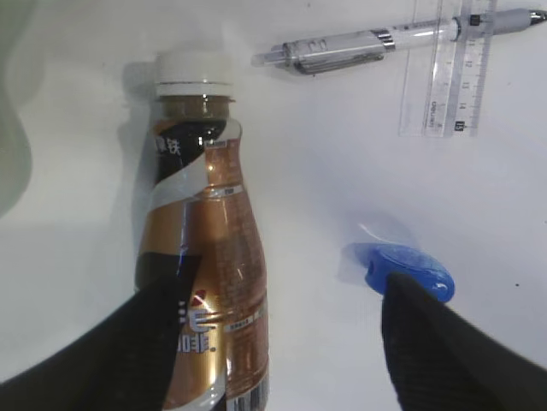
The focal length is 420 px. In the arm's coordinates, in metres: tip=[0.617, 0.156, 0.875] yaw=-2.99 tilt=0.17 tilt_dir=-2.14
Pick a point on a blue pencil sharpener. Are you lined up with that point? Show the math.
Blue pencil sharpener: pixel (410, 265)
Where the gripper would land: (258, 206)
Offset right in the image ≈ 0.072 m
Offset up in the image ≈ -0.024 m
Image right, in the arm's axes = (cos(yaw), sin(yaw)) = (cos(-2.99), sin(-2.99)) = (-0.989, -0.151)
Image up, in the arm's axes = (-sin(yaw), cos(yaw)) = (0.151, -0.989)
Move = offset right × image right + offset up × image up = 0.072 × (-0.989, -0.151) + (-0.024) × (0.151, -0.989) = (-0.075, 0.013) m
New position = tip + move = (0.617, 0.156) + (-0.075, 0.013) = (0.542, 0.169) m
Distance to move = √((-0.075)² + 0.013²) = 0.076 m
Lined up (within 0.02 m)? 0.076 ≥ 0.02, so no
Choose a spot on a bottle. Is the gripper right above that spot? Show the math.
Bottle: pixel (209, 231)
Where the gripper would land: (258, 206)
Offset right in the image ≈ -0.023 m
Offset up in the image ≈ 0.004 m
Image right, in the arm's axes = (cos(yaw), sin(yaw)) = (cos(-2.99), sin(-2.99)) = (-0.989, -0.151)
Image up, in the arm's axes = (-sin(yaw), cos(yaw)) = (0.151, -0.989)
Move = offset right × image right + offset up × image up = -0.023 × (-0.989, -0.151) + 0.004 × (0.151, -0.989) = (0.023, 0.000) m
New position = tip + move = (0.617, 0.156) + (0.023, 0.000) = (0.640, 0.156) m
Distance to move = √(0.023² + 0.000²) = 0.023 m
Lined up (within 0.02 m)? 0.023 ≥ 0.02, so no
